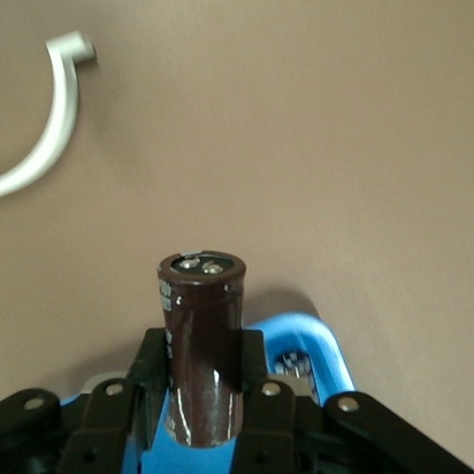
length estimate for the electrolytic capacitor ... 7 centimeters
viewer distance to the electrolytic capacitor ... 14 centimeters
